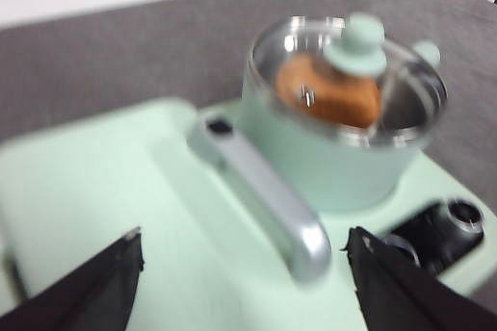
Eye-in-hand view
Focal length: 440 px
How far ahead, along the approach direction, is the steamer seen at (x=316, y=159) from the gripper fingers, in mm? The forward distance from the fingertips along the approach axis to the steamer seen at (x=316, y=159) is 181 millimeters.
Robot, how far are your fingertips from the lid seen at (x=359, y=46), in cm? Measured at the fingertips, my distance to the lid seen at (x=359, y=46) is 23.2 centimeters.
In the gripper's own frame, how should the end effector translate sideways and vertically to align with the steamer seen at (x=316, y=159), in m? The sideways and vertical offset from the gripper's axis to the steamer seen at (x=316, y=159) is 0.049 meters to the right and 0.052 meters down.
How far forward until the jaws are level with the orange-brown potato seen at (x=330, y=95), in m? Only counting the approach direction, the orange-brown potato seen at (x=330, y=95) is forward of the fingertip plane by 0.225 meters.
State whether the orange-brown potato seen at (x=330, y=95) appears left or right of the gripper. To bring the tool in line with the orange-brown potato seen at (x=330, y=95), nudge it right.
